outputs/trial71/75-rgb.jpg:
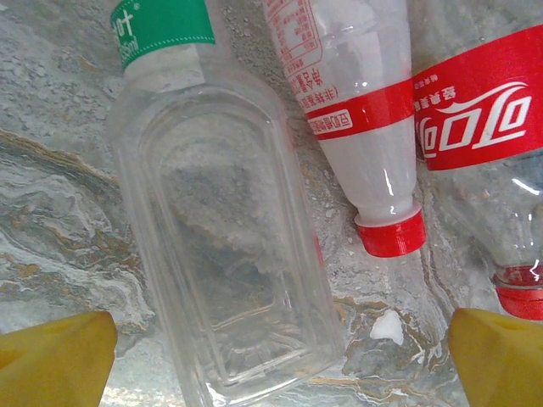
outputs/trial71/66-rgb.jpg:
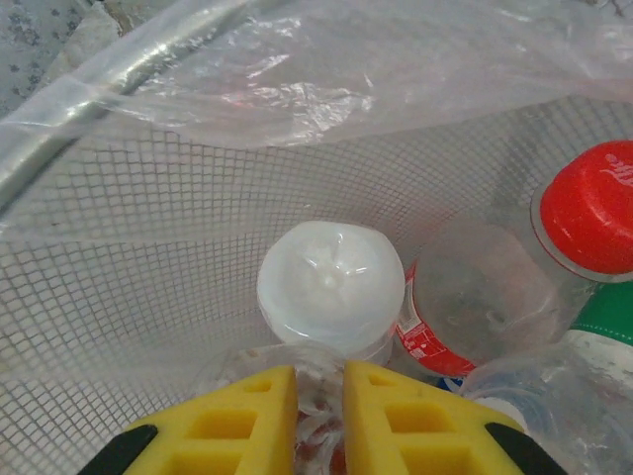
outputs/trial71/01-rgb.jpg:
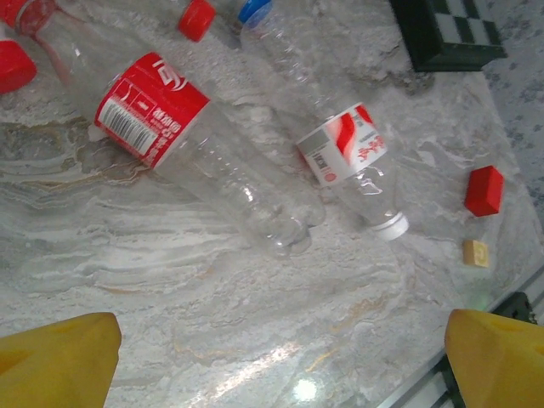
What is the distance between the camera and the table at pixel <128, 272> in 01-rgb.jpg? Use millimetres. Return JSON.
{"estimate_mm": 225}
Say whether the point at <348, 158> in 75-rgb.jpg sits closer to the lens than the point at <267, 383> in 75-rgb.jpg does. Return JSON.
{"estimate": true}
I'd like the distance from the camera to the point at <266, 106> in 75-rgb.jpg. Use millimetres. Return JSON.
{"estimate_mm": 161}
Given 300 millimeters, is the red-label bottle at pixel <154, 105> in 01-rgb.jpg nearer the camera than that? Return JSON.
{"estimate": true}
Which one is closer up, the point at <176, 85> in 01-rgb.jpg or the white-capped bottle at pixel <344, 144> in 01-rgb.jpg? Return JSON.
{"estimate": "point at <176, 85> in 01-rgb.jpg"}
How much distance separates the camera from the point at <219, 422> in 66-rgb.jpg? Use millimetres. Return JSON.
{"estimate_mm": 71}
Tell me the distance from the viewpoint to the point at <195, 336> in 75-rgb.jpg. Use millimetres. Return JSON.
{"estimate_mm": 153}
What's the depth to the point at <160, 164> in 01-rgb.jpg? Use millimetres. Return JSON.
{"estimate_mm": 210}
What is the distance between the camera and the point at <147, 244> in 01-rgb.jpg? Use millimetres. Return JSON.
{"estimate_mm": 234}
